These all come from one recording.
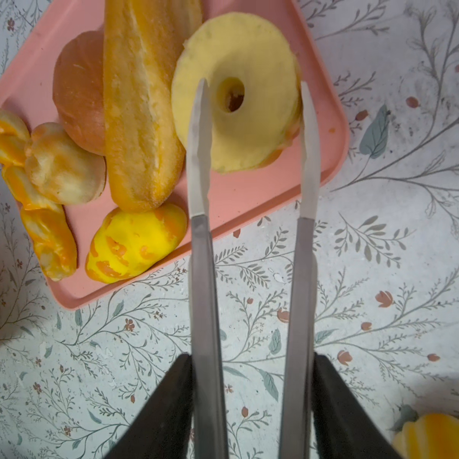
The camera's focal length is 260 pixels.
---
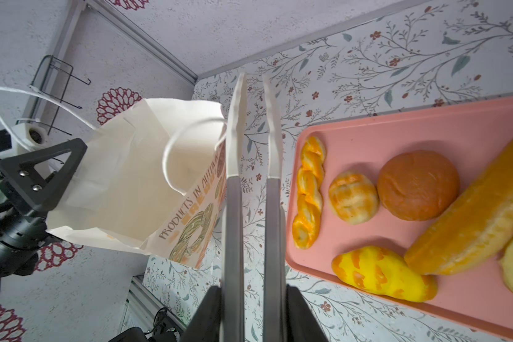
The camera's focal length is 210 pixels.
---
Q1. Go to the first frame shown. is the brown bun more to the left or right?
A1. Left

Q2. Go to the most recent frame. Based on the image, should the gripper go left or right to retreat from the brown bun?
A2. Left

